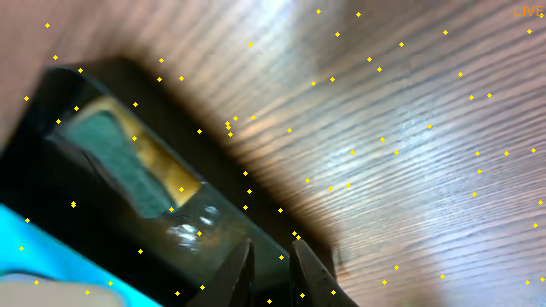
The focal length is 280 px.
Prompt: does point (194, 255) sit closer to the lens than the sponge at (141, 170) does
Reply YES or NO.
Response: NO

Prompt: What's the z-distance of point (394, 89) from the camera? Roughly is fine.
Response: The camera is 160 millimeters from point (394, 89).

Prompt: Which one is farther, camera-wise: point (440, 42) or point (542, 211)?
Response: Point (542, 211) is the more distant one.

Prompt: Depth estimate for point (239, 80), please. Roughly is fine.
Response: Looks like 174 millimeters.

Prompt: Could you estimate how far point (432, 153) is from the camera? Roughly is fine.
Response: Roughly 178 millimeters.

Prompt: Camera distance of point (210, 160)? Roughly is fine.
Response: I'd say 191 millimeters.

